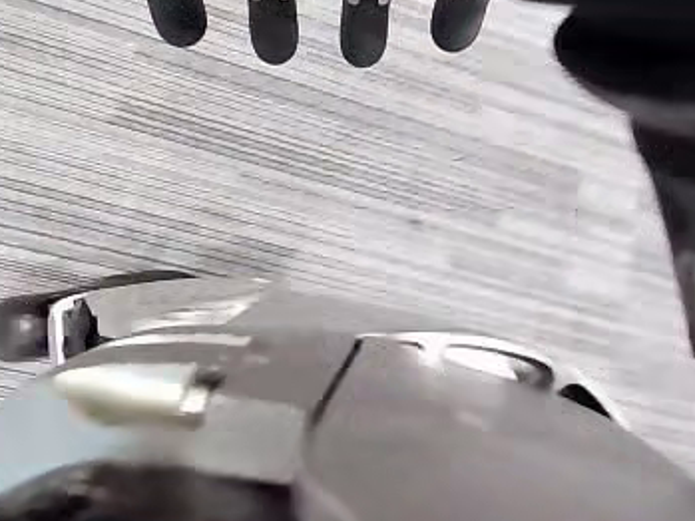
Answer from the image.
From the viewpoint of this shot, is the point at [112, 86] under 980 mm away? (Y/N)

Y

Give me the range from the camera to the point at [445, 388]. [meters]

0.137 m

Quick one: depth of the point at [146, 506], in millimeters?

105 mm

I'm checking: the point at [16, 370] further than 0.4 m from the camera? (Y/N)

Y

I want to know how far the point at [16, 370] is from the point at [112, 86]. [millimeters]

276 mm

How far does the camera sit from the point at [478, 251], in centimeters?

67.1 cm

